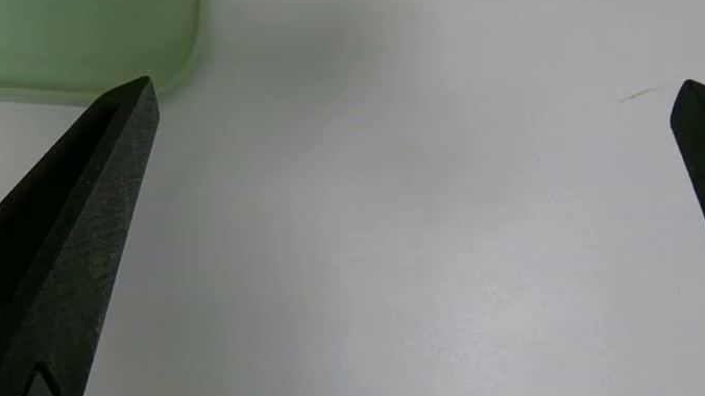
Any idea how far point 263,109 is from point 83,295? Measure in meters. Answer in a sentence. Point 263,109 and point 83,295 sit about 0.218 m from each other.
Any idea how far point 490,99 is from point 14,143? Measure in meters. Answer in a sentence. Point 490,99 and point 14,143 sit about 0.213 m from each other.
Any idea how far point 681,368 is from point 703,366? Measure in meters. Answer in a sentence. Point 681,368 and point 703,366 sit about 0.010 m from each other.
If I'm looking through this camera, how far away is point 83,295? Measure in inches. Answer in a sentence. The depth of point 83,295 is 3.5 in.
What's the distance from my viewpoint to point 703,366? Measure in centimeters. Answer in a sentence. The camera is separated from point 703,366 by 31.3 cm.
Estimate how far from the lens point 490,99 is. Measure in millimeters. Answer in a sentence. The z-distance from the camera to point 490,99 is 302 mm.
